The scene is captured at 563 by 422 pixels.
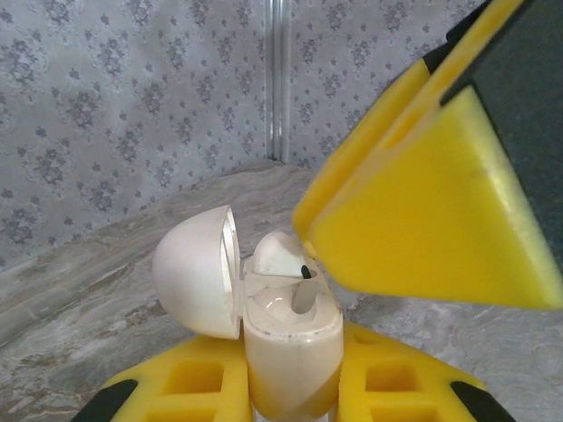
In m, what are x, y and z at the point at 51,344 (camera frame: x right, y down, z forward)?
(-0.217, 0.126, 0.335)

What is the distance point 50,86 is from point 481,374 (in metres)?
0.575

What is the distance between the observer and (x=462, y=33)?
0.334ft

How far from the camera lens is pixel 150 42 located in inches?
21.39

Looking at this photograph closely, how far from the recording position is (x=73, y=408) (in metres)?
0.279

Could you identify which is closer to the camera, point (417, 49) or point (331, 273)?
point (331, 273)

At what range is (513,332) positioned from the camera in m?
0.350

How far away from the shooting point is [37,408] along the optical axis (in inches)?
10.97

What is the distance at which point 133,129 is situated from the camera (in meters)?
0.560

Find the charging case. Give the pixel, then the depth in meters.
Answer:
(292, 341), 0.063 meters

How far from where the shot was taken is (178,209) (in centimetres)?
58.2

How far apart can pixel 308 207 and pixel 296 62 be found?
0.740m

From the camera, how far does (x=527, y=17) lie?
4.5cm

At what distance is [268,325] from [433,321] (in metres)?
0.352

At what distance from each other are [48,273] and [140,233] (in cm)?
12.4

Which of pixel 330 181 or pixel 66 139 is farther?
pixel 66 139

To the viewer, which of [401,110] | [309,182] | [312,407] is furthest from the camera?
[309,182]

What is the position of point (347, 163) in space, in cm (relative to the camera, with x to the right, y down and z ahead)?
(1.8, -1.3, 9.9)
